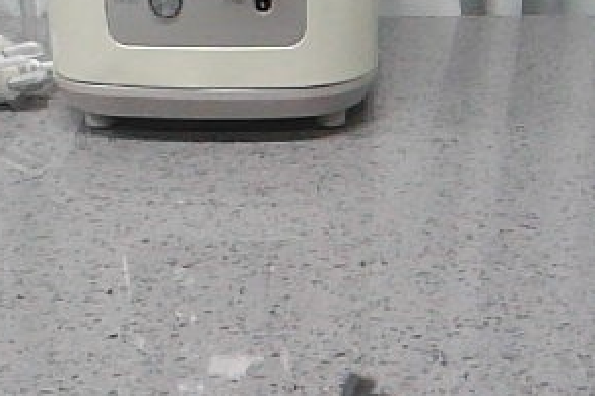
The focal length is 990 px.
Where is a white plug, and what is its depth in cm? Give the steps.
Position in the image: (3, 66)
Opposite edges: (0, 35), (0, 104)
Apparent size = 104 - 35 = 69 px
True size: about 3.4 cm
Distance = focal length * true size / apparent size = 990 * 3.4 / 69 = 48.8 cm
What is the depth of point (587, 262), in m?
0.34
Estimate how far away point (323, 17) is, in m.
0.42
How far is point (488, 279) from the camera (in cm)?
33.1
